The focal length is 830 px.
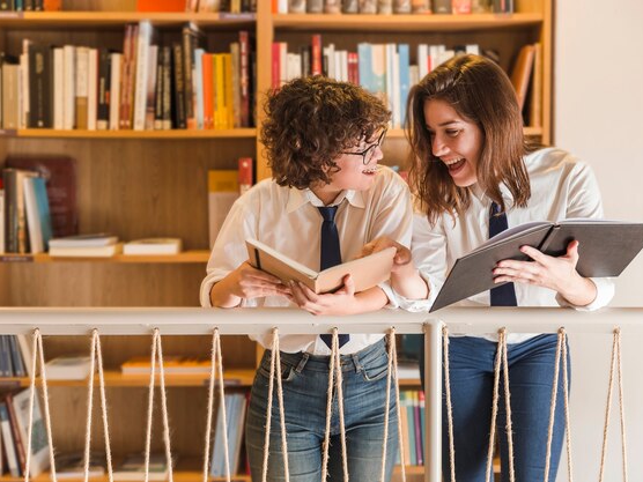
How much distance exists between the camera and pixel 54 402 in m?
3.06

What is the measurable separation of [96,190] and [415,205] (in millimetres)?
1556

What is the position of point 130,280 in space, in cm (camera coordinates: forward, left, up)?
(304, 70, -14)

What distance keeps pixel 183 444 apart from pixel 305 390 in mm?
1522

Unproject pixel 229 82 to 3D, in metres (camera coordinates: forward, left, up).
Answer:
(2.74, 0.30, 0.53)

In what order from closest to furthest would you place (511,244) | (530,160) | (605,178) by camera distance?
(511,244) < (530,160) < (605,178)

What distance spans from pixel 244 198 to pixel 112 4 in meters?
1.53

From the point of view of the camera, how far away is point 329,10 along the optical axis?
2.71 metres

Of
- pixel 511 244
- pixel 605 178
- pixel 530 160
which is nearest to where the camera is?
pixel 511 244

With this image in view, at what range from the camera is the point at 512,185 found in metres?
1.74

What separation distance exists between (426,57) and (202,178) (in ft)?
2.96

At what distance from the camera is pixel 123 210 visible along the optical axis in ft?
9.88

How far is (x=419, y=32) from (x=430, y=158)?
1237mm

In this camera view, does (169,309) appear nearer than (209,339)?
Yes

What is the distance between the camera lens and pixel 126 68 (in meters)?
2.75

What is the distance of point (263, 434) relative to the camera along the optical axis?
1683 millimetres

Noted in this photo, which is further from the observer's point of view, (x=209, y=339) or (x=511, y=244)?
(x=209, y=339)

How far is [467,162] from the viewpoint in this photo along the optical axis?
1761 mm

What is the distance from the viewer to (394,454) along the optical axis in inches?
67.3

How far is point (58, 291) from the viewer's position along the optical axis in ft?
9.94

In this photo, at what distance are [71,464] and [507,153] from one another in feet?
6.59

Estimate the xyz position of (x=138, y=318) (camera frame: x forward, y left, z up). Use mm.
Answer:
(1363, 302, -128)

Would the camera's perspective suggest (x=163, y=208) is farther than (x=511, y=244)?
Yes
